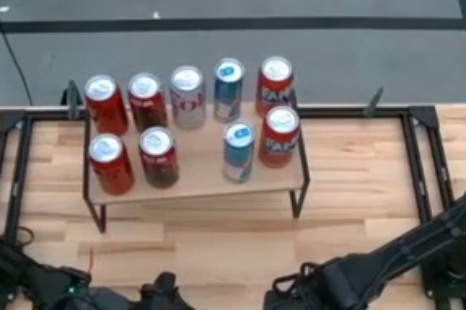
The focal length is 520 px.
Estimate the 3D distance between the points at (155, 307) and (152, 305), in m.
0.006
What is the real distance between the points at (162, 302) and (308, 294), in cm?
22.7
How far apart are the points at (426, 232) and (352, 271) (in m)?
0.103
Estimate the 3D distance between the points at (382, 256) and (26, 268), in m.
0.496
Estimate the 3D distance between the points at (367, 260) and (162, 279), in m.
0.354
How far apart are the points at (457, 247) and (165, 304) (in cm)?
51.3
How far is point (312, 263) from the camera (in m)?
0.866
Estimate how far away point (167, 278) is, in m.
0.870
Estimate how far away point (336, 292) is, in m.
0.667
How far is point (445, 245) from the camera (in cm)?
64.0
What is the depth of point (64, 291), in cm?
80.0
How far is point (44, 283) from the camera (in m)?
0.777
